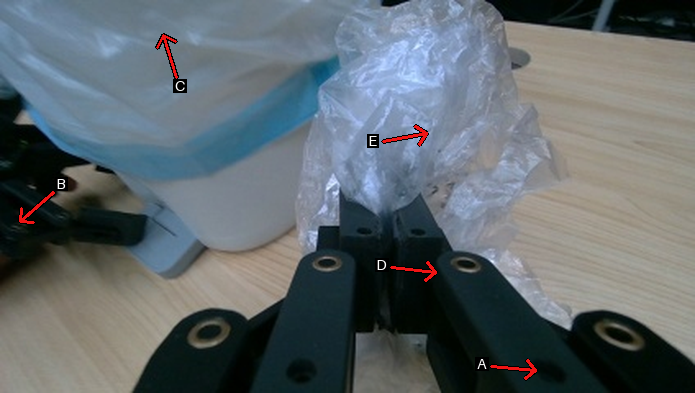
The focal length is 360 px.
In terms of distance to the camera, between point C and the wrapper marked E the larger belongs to point C.
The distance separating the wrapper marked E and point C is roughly 10.4 cm.
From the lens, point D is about 7.4 cm away.
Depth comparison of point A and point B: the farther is point B.
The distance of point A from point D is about 2.8 cm.
